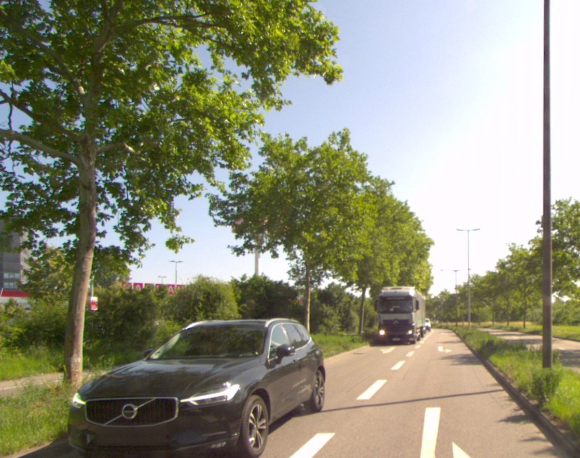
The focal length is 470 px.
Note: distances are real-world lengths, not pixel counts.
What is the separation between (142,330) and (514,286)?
5099 centimetres

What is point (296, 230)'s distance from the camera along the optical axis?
70.2ft

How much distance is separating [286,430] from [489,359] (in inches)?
396

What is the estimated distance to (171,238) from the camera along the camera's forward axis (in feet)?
42.8

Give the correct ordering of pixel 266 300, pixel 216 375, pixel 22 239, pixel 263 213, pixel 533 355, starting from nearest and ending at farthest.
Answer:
pixel 216 375 → pixel 533 355 → pixel 22 239 → pixel 263 213 → pixel 266 300

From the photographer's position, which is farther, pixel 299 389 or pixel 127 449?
pixel 299 389

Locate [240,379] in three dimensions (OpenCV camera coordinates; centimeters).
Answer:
(-54, 173, 561)

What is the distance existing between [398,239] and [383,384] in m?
25.9

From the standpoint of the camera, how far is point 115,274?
12.9m

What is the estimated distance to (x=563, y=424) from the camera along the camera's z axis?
509 cm

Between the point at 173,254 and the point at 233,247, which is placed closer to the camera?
the point at 173,254

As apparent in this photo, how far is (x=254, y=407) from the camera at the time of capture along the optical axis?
5.69 meters

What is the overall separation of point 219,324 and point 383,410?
68.8 ft

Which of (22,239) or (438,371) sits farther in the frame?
(438,371)

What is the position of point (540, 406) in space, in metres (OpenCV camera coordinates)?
(3.23, 2.26, 5.34)

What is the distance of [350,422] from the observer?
24.4ft

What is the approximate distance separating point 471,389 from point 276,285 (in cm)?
3064

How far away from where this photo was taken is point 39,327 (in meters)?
19.8

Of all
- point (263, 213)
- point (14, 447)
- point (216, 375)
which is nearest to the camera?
point (216, 375)

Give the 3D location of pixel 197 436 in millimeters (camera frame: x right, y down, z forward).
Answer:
(-885, 2054, 4850)

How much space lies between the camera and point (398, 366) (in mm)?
16224

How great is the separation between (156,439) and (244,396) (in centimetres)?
92

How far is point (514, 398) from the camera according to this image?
26.3 feet
